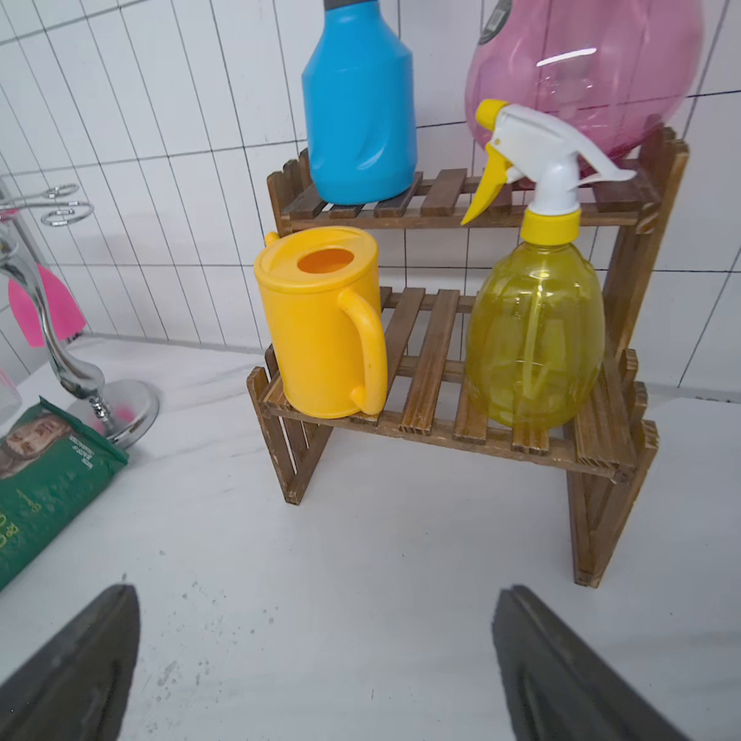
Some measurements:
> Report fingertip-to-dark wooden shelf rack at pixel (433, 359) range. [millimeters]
318 millimetres
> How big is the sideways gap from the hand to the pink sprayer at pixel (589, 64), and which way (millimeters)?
180 millimetres to the right
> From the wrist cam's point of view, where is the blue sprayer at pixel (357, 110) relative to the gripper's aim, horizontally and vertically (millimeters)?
28 millimetres to the right; 113 millimetres up
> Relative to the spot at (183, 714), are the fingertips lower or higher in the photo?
higher
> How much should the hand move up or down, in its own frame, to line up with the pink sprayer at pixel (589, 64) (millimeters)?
136 millimetres up
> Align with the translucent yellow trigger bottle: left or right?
right
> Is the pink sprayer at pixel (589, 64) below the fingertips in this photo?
no
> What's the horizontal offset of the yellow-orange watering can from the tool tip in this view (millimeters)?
1 millimetre to the left
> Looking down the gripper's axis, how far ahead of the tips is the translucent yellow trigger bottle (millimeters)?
188 millimetres
